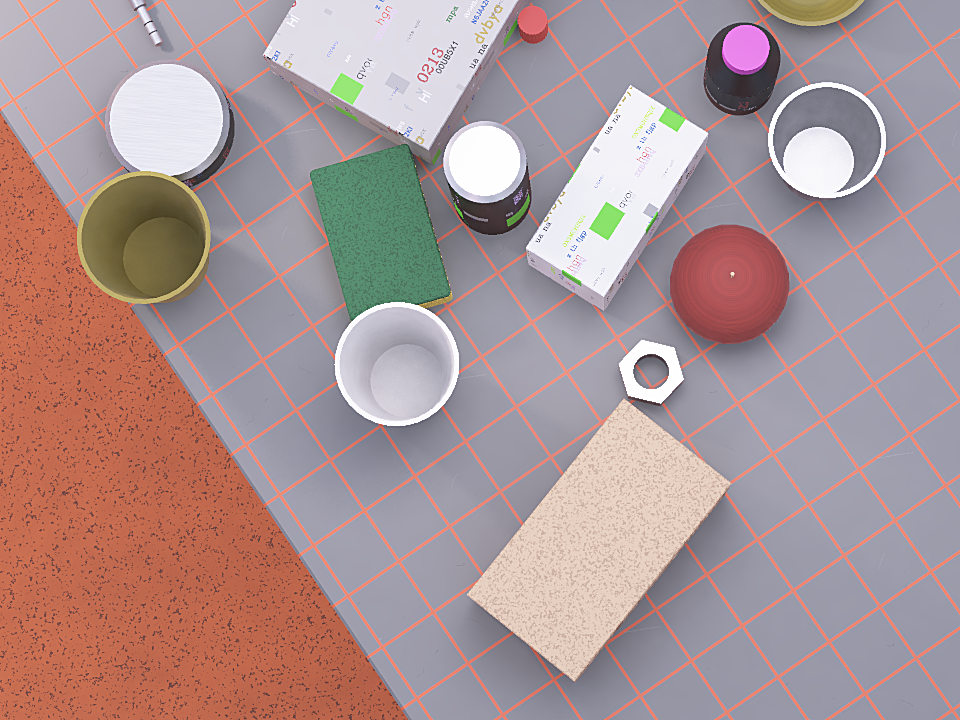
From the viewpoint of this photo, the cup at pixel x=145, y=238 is one hundred ninety-five centimetres away.
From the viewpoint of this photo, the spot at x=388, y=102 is one hundred ninety centimetres away.
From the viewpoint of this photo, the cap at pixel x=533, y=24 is one hundred ninety-three centimetres away.
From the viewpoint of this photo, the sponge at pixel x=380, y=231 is one hundred ninety-two centimetres away.
